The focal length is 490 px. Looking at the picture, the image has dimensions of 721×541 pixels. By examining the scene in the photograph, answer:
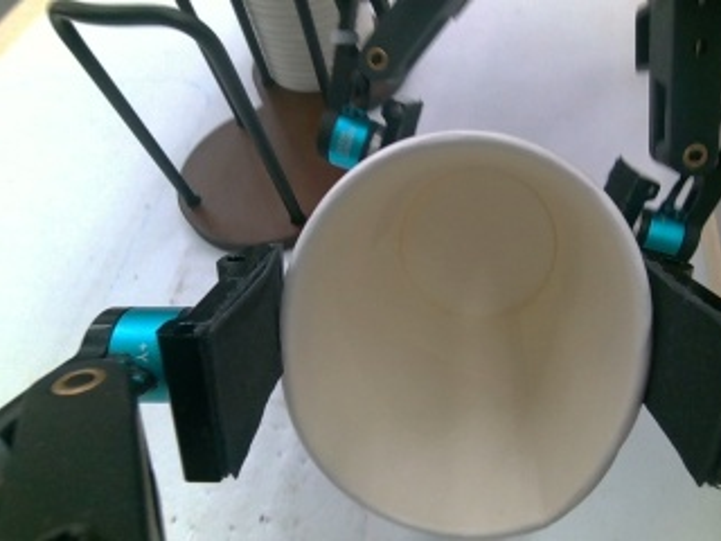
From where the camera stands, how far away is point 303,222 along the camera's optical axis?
0.261 metres

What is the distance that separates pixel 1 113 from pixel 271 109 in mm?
213

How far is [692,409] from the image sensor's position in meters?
0.068

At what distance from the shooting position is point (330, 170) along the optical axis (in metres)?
0.279

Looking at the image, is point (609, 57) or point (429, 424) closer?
point (429, 424)

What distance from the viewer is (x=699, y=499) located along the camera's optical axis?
174mm

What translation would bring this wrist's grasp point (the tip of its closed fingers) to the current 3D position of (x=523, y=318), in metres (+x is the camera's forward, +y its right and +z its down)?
(0.003, 0.020, 0.004)

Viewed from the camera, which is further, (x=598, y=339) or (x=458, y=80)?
(x=458, y=80)

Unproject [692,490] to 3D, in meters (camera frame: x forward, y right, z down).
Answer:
(0.176, 0.128, 0.085)

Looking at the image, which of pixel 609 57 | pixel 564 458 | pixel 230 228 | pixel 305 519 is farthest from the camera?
pixel 609 57

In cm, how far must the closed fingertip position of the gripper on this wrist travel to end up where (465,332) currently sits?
1.1

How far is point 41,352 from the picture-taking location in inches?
10.28

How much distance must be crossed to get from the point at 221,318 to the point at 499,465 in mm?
60

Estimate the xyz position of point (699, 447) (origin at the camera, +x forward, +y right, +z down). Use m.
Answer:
(0.067, 0.050, 0.026)

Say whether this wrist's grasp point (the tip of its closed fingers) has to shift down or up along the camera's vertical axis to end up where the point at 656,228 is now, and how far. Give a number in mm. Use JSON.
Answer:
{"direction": "up", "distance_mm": 18}

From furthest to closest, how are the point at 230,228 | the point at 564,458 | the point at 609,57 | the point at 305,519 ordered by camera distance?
the point at 609,57 > the point at 230,228 > the point at 305,519 > the point at 564,458

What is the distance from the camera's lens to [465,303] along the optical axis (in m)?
0.121

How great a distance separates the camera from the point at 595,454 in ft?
0.267

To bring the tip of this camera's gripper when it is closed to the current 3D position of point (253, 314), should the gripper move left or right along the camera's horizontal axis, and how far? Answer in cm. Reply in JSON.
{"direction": "left", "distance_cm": 3.7}

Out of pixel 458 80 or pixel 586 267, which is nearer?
pixel 586 267

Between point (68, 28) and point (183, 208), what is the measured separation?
0.353ft

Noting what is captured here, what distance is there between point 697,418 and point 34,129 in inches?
16.54

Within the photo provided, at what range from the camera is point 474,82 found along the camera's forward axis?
12.36 inches

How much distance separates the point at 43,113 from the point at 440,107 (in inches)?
11.18

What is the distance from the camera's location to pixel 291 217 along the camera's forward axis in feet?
0.846

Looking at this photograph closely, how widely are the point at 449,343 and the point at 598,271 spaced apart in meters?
0.040

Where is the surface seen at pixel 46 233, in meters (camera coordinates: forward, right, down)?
(0.305, -0.185, -0.022)
